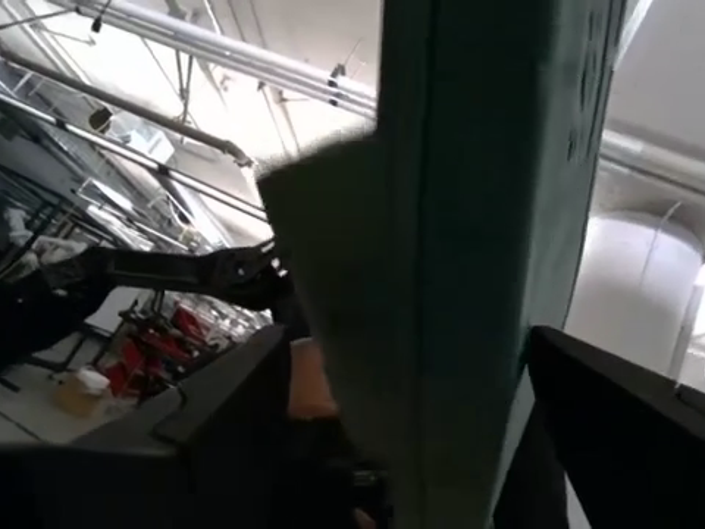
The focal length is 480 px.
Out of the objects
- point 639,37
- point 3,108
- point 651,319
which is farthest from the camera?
point 3,108

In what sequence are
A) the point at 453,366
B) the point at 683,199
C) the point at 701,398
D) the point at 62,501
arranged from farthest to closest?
1. the point at 683,199
2. the point at 453,366
3. the point at 701,398
4. the point at 62,501

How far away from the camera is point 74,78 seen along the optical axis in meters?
5.05

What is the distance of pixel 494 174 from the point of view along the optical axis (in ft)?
0.24

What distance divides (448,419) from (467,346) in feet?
0.06

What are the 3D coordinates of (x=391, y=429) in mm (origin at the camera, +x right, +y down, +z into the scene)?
(8, 35, 100)

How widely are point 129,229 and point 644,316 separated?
539.4 cm

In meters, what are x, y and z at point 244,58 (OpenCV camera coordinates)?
(-0.740, -1.421, 3.298)

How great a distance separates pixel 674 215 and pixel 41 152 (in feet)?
20.93

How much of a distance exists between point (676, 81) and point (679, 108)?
5.64 inches

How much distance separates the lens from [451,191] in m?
0.07

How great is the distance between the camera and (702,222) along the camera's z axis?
267.2cm

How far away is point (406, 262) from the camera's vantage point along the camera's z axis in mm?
82

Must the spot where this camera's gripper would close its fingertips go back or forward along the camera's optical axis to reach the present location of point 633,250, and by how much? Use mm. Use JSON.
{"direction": "forward", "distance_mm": 2721}

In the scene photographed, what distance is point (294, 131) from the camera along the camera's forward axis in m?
4.20

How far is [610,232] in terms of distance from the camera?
291.3 centimetres

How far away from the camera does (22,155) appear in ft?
18.23

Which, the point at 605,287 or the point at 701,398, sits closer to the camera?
the point at 701,398

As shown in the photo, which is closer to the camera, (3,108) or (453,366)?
(453,366)

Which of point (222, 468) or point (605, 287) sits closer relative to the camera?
point (222, 468)

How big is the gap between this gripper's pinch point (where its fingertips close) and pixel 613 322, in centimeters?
310.5

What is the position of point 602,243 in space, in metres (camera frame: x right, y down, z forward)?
(1.560, -0.133, 2.899)

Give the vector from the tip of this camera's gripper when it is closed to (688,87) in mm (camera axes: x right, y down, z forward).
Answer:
(1465, -800, 1924)

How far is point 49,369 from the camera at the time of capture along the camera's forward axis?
5394 mm

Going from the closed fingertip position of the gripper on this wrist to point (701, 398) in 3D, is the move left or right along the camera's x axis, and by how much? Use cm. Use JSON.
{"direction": "right", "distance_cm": 3.7}

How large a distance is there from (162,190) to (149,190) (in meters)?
0.16

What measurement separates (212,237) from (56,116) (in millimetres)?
2139
